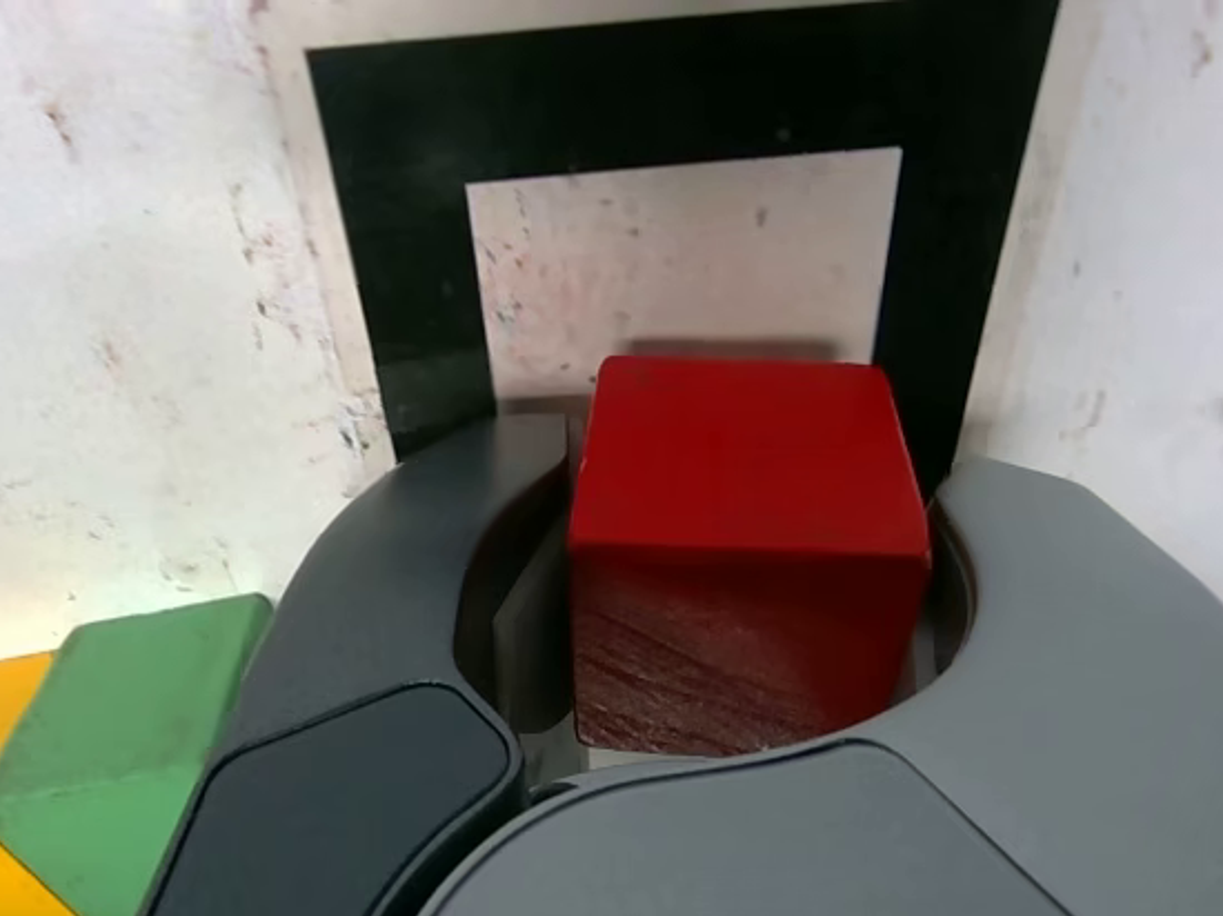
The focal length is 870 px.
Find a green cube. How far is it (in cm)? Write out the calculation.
Location: (87, 788)
Edges: (45, 882), (170, 609)
Size in pixels = √((170 − 45)² + (882 − 609)²) = 300 px
Actual size ≈ 5.1 cm
Distance = focal length × actual size ÷ size in pixels = 870 × 5.1 ÷ 300 = 14.8 cm
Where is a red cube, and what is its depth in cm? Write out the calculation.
Location: (750, 550)
Edges: (571, 550), (929, 566)
Size in pixels = √((929 − 571)² + (566 − 550)²) = 358 px
Actual size ≈ 3.7 cm
Distance = focal length × actual size ÷ size in pixels = 870 × 3.7 ÷ 358 = 9.0 cm
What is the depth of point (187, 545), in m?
0.155
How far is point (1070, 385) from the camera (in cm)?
14.4
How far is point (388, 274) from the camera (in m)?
0.126
